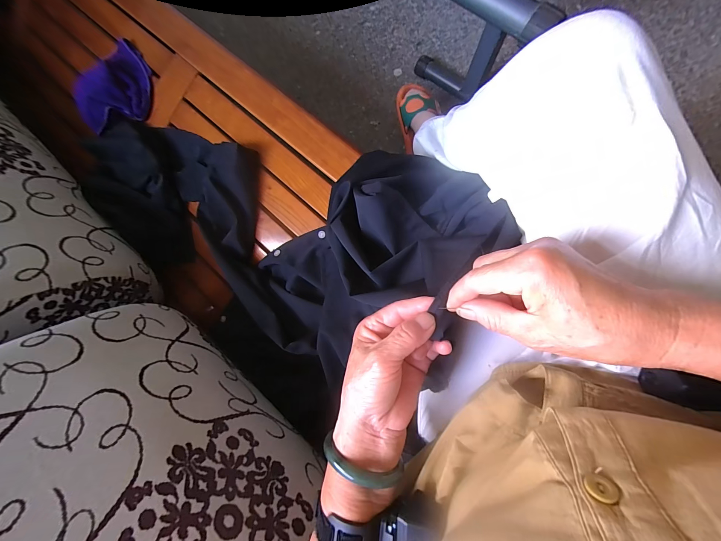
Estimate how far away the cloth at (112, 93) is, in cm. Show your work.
Endpoints: (85, 123), (148, 65)
Actual size ≈ 16.2 cm
Size in the image = sqrt((148 - 85)^2 + (123 - 65)^2) = 86 px
Focal length ≈ 300 px
Depth = focal length * actual size / size in the image = 300 * 16.2 / 86 = 56.5 cm
